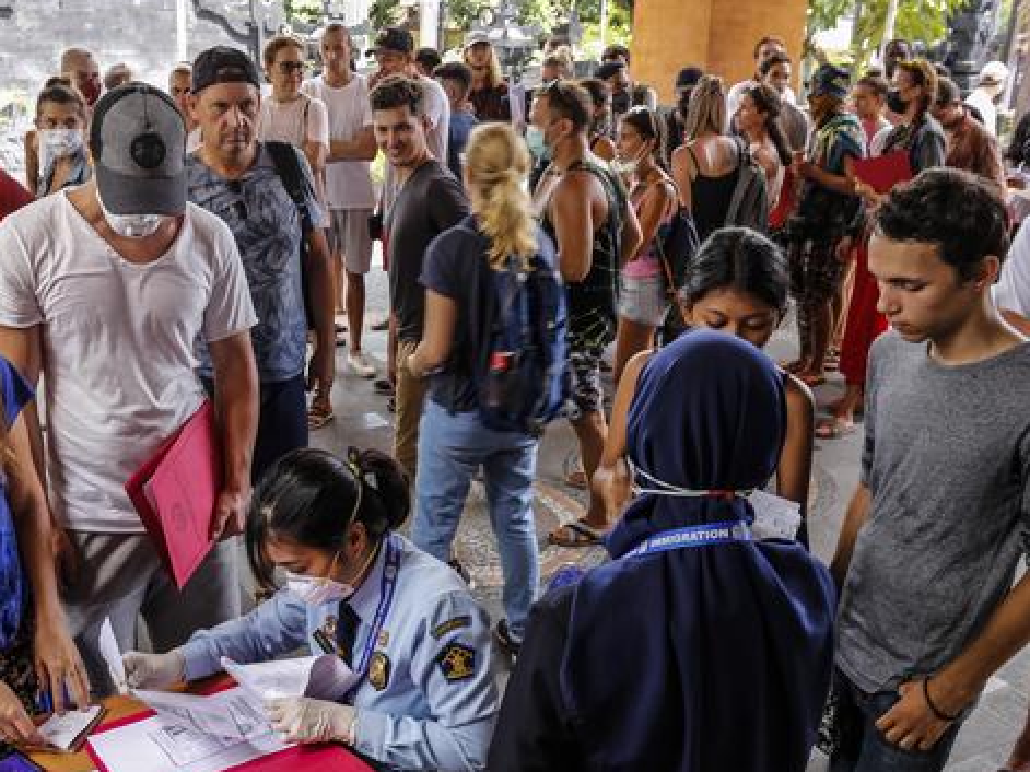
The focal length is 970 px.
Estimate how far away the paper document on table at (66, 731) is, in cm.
188.6
